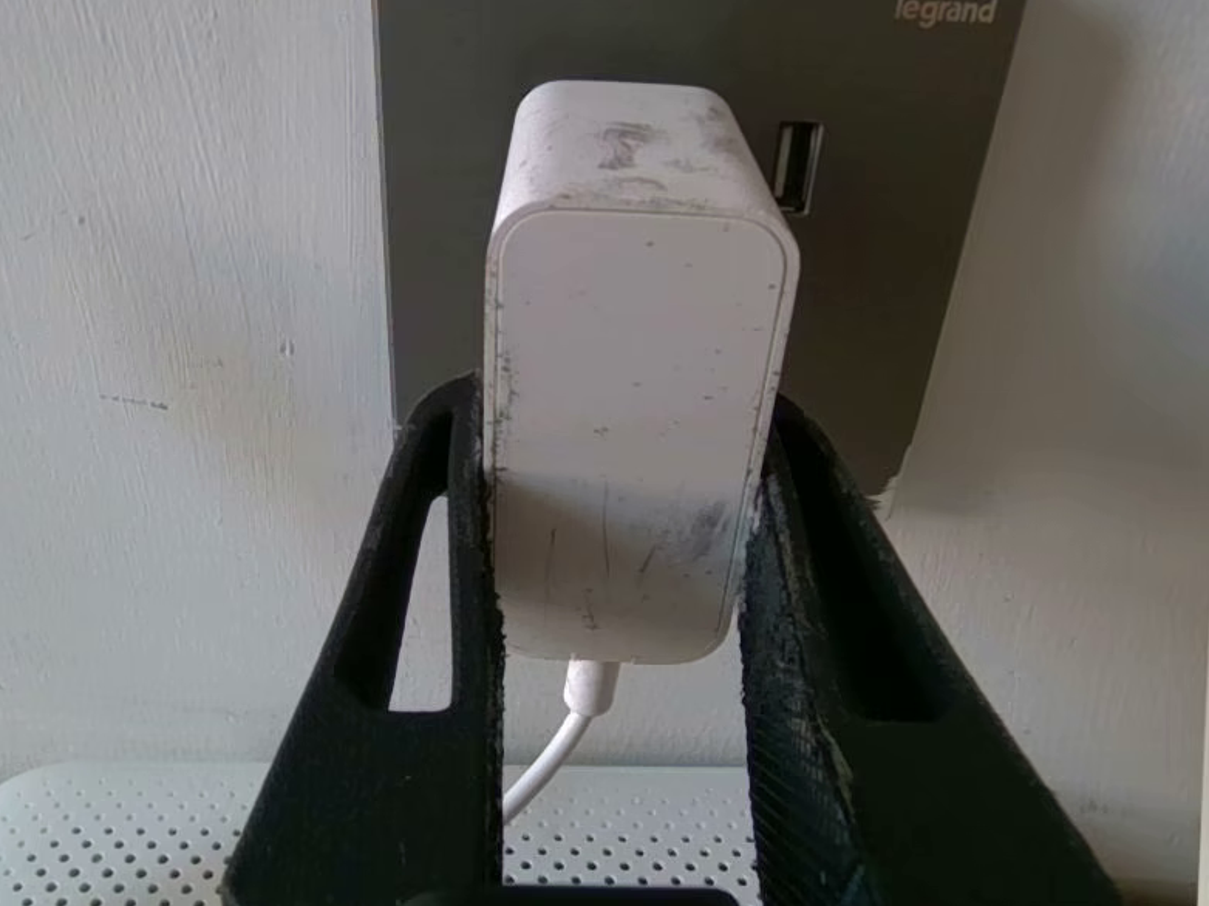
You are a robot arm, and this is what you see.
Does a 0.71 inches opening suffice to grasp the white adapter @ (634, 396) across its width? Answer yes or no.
no
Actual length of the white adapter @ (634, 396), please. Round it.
Estimated 3 inches.
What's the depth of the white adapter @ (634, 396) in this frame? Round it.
Looks like 4 inches.
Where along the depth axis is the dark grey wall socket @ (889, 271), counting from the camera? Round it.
6 inches from the camera.
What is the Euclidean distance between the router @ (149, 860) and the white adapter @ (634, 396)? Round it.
roughly 6 inches
